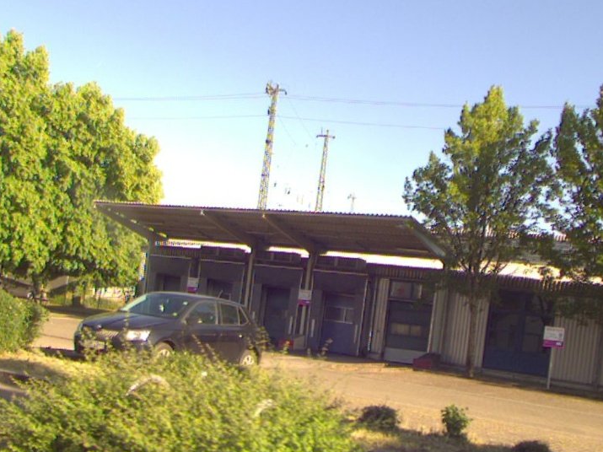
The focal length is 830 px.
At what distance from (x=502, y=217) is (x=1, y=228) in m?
26.0

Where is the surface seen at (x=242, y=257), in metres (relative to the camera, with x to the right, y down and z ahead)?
(-2.61, 1.39, 36.74)

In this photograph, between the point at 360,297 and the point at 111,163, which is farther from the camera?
the point at 111,163

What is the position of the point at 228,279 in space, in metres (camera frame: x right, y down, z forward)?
(-3.24, 2.34, 36.98)

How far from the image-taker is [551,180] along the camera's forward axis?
24.9 metres

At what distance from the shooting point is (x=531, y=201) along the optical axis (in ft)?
88.9

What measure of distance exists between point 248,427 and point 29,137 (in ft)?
132

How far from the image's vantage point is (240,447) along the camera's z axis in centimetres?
453

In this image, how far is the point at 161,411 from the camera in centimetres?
491

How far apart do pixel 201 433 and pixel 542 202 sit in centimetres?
2280

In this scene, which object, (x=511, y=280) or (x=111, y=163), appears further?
(x=111, y=163)

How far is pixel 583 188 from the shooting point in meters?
25.1

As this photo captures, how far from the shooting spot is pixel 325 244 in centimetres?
3493

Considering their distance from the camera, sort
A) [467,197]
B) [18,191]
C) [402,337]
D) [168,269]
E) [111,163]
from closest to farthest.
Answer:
1. [467,197]
2. [402,337]
3. [168,269]
4. [18,191]
5. [111,163]

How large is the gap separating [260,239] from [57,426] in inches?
1234

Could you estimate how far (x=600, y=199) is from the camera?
25.9 m

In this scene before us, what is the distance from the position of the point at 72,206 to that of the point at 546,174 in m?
28.0

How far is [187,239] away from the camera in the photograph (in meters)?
40.1

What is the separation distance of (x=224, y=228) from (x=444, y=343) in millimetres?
10108

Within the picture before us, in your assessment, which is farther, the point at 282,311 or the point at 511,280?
the point at 282,311

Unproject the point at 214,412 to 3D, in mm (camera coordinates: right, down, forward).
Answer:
(-540, 1109, 5045)

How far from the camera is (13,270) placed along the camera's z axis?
4209 centimetres

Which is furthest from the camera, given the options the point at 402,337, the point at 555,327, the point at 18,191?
the point at 18,191
